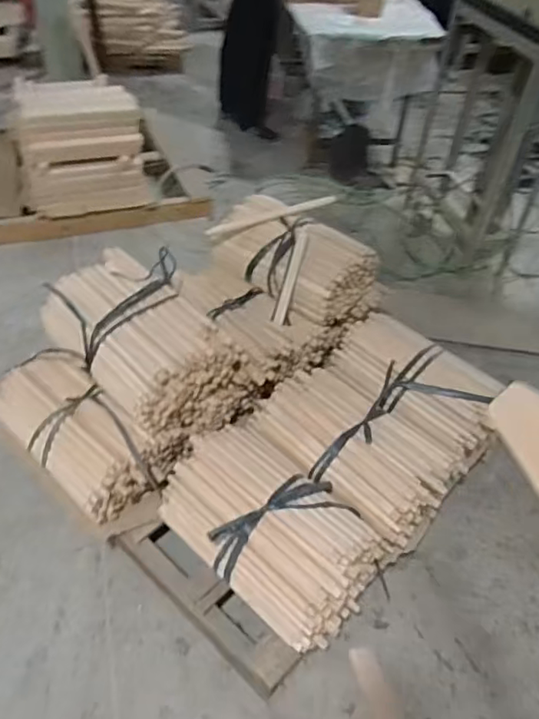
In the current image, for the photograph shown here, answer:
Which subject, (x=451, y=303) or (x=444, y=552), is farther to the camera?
(x=451, y=303)

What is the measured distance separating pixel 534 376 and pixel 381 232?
921mm

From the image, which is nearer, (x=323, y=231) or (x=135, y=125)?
(x=323, y=231)

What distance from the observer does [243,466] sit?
1.306 metres

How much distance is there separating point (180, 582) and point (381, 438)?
0.574m

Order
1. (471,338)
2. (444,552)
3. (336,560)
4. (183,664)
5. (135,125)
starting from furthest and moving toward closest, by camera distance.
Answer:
(135,125) > (471,338) > (444,552) > (183,664) > (336,560)

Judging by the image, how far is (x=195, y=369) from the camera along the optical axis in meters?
1.301

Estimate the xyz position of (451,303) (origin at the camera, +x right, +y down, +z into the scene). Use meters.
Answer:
(0.667, -0.204, 2.115)

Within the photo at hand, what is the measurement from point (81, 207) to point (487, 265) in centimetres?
175.4

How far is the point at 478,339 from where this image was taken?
2.029 m

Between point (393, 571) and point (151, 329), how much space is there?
85.4cm

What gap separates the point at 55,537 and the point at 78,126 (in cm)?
162.5

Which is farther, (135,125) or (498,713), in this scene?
(135,125)

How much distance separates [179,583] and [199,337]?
564mm

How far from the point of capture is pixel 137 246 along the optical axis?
2.524m

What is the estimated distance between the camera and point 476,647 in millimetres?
1374

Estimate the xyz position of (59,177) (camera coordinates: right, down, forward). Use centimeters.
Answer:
(-84.4, -73.0, 231.6)

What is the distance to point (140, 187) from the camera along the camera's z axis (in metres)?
2.472

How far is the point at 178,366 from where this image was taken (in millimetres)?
1269

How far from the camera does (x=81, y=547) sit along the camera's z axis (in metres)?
1.440

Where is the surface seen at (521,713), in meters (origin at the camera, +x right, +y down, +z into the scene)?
(0.555, 0.778, 1.267)

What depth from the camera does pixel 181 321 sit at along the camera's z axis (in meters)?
1.346

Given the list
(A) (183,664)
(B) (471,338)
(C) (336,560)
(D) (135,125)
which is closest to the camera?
(C) (336,560)
